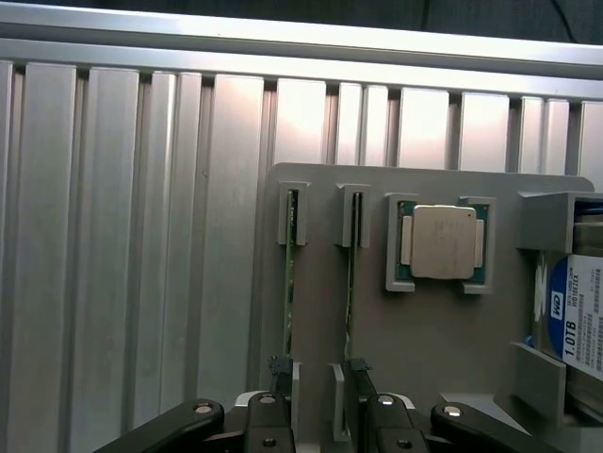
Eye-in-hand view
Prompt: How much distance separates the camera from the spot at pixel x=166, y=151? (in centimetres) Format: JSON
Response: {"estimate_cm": 23.7}

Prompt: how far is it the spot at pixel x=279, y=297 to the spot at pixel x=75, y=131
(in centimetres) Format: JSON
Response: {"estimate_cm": 16.8}

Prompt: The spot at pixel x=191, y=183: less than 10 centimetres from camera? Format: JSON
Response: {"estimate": false}

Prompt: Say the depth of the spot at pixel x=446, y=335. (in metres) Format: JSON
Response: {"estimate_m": 0.232}

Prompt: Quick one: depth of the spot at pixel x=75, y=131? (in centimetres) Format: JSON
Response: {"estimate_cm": 23.5}

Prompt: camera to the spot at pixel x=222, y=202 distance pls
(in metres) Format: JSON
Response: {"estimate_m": 0.237}

